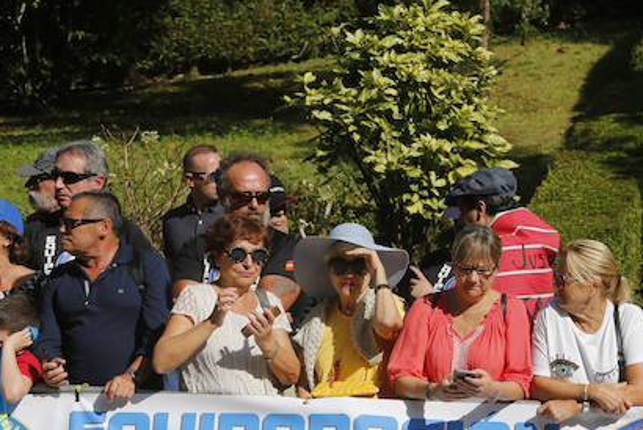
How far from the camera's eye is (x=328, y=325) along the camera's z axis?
14.3m

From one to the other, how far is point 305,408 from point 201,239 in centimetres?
258

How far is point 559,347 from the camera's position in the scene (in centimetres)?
1378

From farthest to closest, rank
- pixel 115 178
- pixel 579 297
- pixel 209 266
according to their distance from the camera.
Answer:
pixel 115 178 > pixel 209 266 > pixel 579 297

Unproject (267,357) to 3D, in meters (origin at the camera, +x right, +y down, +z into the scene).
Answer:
(-0.22, 0.57, 14.18)

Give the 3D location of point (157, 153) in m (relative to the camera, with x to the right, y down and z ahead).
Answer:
(-1.62, -0.61, 35.16)

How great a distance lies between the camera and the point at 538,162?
113 feet

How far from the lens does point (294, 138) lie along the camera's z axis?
129 ft

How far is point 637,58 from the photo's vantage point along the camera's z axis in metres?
29.8

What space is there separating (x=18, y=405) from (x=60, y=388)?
191mm

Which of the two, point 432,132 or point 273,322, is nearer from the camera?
point 273,322

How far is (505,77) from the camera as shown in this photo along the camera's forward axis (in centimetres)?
4193

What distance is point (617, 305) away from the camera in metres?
13.9

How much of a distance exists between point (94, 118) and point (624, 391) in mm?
31231

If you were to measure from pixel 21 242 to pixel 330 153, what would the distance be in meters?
10.9

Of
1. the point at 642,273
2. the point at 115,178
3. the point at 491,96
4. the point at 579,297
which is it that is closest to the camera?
the point at 579,297

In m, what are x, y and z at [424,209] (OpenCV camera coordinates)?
(0.76, -0.04, 26.10)

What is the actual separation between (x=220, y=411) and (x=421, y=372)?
0.89 m

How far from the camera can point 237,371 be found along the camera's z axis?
14365 millimetres

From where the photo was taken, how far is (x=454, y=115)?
2592 centimetres

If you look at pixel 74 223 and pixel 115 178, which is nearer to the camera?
pixel 74 223

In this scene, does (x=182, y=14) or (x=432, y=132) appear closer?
(x=432, y=132)

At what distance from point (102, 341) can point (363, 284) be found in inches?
47.6
